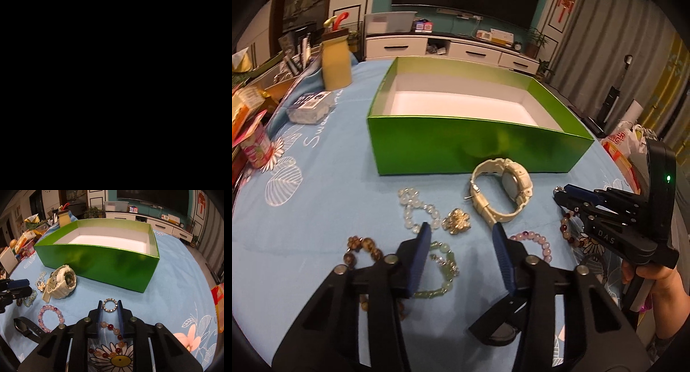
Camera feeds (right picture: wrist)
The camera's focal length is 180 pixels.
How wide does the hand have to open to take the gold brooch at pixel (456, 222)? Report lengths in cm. approximately 2.2 cm
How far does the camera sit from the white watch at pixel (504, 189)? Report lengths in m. approximately 0.200 m
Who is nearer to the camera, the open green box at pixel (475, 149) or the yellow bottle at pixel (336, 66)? the open green box
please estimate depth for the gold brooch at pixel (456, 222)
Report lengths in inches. approximately 6.0 in
